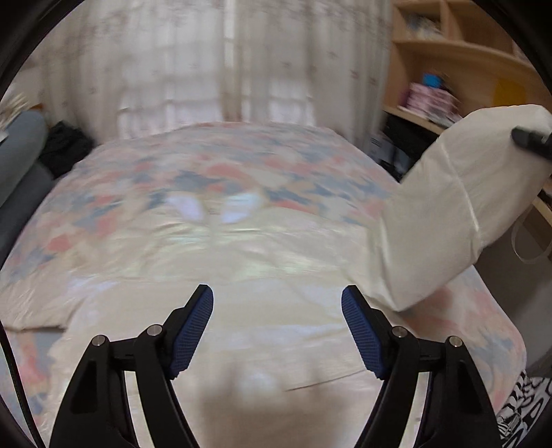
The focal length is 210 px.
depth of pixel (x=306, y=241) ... 15 inches
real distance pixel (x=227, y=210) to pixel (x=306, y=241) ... 7 inches
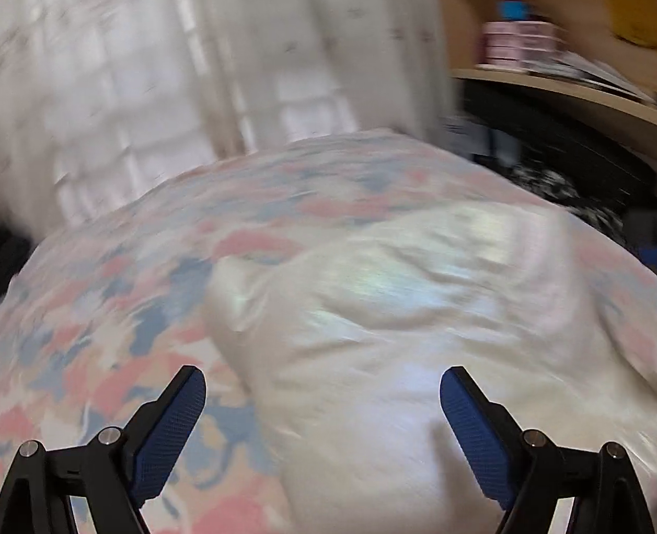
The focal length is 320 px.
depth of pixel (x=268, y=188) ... 32 inches
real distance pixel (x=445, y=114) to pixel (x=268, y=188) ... 33 inches
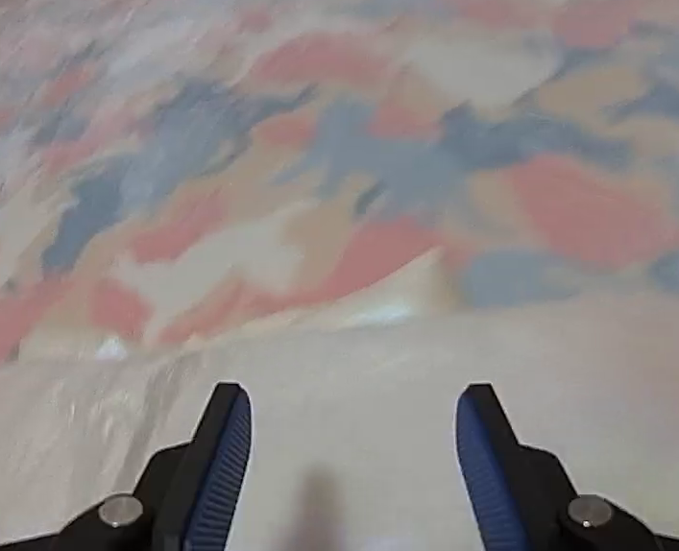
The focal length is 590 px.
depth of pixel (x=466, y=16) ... 19 inches
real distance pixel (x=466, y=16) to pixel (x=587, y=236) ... 11 inches
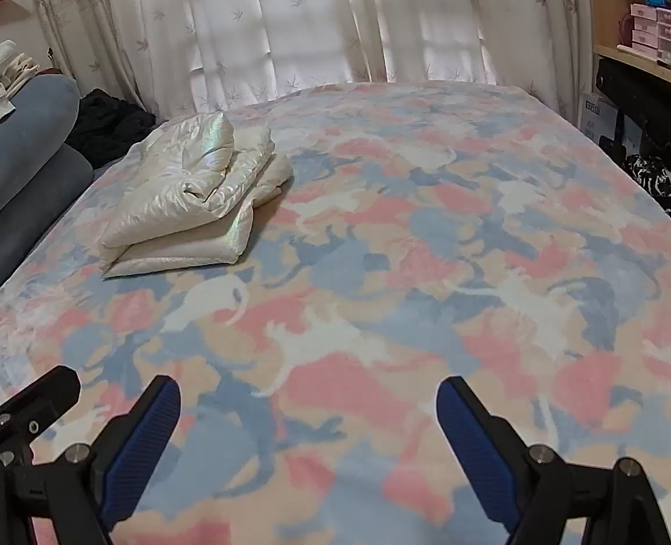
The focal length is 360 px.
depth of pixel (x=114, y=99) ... 47 inches
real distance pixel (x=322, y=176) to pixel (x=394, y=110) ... 17 inches
